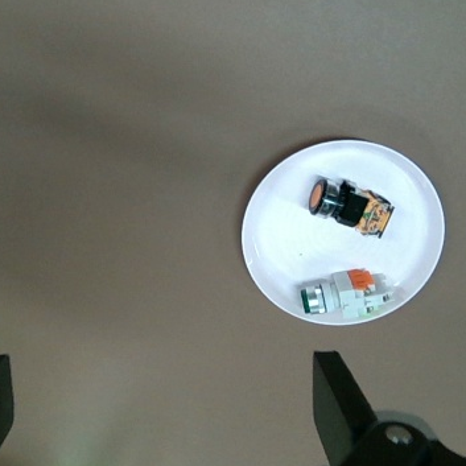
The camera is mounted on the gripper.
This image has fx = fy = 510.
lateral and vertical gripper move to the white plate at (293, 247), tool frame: 11 centimetres to the right; 5 centimetres down
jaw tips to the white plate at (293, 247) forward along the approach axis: 33 centimetres
